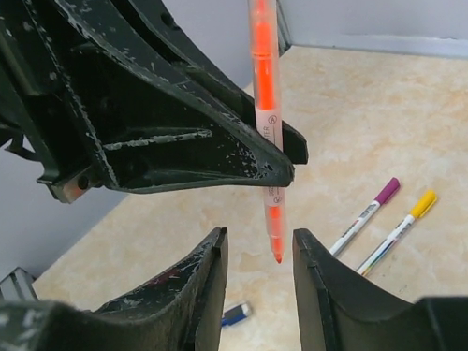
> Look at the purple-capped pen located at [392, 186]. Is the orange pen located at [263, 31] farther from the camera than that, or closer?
closer
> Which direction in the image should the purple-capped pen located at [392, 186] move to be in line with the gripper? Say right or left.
left
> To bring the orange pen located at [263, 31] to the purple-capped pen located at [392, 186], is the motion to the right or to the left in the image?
right
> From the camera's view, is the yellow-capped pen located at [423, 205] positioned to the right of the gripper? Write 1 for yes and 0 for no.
1
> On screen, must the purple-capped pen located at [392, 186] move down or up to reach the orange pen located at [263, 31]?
up
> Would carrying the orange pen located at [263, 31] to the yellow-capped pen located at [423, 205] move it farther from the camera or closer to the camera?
farther
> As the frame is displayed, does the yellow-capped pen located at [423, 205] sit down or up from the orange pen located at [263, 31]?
down
